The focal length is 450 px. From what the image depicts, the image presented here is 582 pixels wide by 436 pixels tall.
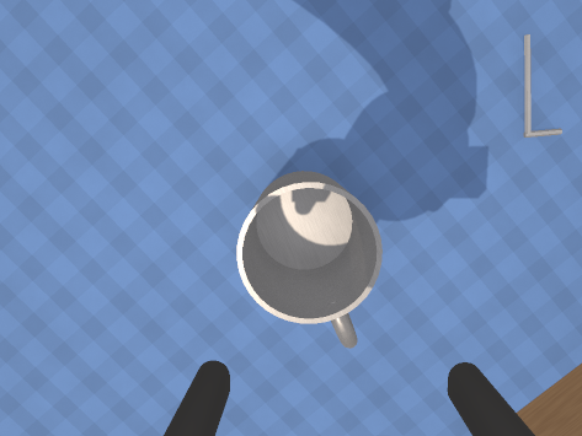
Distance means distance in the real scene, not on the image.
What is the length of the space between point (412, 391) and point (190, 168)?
0.811ft

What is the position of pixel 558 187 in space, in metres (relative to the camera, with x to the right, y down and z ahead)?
(0.199, -0.023, 0.332)

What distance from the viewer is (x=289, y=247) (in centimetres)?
33.5

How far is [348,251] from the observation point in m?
0.32

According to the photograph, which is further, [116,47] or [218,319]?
[218,319]

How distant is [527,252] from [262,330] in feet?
0.70

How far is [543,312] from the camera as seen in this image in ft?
1.14

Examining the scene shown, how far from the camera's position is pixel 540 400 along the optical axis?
129.9 centimetres

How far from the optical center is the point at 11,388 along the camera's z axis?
358 millimetres

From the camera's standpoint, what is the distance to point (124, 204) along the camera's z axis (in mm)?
334

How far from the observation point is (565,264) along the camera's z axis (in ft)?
1.12

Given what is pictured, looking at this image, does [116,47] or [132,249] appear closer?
[116,47]

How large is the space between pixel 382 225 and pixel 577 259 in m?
0.15

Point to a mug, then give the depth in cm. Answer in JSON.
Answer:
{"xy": [310, 252], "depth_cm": 33.6}

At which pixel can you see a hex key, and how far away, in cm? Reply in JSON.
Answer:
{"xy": [528, 96], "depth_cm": 31.8}

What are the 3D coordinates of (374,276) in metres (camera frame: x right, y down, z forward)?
(0.045, 0.032, 0.239)

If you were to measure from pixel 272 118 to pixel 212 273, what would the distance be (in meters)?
0.12

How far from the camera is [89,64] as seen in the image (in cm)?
31.8
